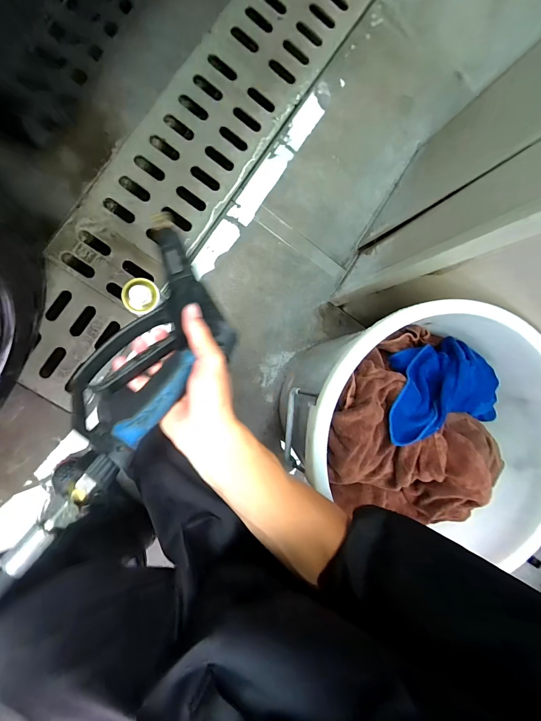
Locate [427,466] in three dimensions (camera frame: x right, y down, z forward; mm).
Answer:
(226, 152, 488)

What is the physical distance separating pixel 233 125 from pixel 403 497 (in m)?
0.871

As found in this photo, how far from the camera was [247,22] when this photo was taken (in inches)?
31.73

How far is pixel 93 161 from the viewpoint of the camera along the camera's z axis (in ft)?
2.441

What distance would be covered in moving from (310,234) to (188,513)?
27.52 inches

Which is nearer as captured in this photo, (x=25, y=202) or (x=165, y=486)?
(x=165, y=486)

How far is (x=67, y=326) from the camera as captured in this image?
2.451 feet

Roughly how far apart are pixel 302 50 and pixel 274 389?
83.4 centimetres

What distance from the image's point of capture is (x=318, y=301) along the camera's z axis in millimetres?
848

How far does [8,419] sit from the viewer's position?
0.740m

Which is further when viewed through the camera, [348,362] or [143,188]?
[143,188]

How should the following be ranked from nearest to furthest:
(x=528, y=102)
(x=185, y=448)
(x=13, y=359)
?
(x=185, y=448)
(x=528, y=102)
(x=13, y=359)

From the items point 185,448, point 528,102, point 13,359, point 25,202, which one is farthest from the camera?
point 25,202

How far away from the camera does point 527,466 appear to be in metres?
0.565

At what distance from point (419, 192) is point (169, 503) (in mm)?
844

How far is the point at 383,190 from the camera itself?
87.5 centimetres

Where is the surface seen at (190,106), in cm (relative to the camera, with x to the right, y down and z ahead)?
(-18.3, -58.4, 78.0)

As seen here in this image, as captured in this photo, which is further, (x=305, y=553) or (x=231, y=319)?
(x=231, y=319)

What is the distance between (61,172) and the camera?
2.484ft

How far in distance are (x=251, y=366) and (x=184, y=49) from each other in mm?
761

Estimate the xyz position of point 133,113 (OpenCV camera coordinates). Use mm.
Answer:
(-313, -565, 776)

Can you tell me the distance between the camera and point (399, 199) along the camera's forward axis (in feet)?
2.821

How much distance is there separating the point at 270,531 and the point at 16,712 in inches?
10.13
